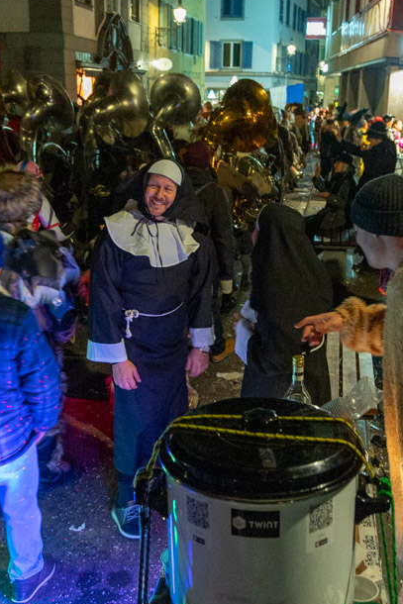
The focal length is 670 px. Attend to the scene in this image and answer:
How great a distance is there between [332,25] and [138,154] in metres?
38.3

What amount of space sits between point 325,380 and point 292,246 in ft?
2.80

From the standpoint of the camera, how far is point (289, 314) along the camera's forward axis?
3.24 m

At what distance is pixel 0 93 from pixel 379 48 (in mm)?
15372

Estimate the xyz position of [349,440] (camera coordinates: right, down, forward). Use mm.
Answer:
(362, 340, 1638)

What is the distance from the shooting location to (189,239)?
354cm

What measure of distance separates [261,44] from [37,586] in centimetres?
4510

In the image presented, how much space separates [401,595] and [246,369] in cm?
150

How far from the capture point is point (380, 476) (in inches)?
73.3

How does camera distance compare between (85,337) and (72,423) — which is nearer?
(72,423)

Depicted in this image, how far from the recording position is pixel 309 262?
325 centimetres

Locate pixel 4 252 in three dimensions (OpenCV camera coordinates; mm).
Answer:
(-811, -200, 2738)

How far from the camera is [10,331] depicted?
2614mm

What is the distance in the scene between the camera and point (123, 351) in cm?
352

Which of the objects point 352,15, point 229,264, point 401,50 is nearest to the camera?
point 229,264

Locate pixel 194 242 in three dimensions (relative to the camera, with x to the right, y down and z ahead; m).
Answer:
(-0.04, -0.32, 3.55)

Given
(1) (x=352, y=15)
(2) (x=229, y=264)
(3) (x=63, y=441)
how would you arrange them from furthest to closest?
(1) (x=352, y=15)
(2) (x=229, y=264)
(3) (x=63, y=441)

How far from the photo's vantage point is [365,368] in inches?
234

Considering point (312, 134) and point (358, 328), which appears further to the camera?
point (312, 134)

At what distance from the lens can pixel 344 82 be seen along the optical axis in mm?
37997

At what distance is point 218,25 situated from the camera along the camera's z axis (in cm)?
4469

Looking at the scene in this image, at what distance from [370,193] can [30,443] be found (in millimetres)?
1799
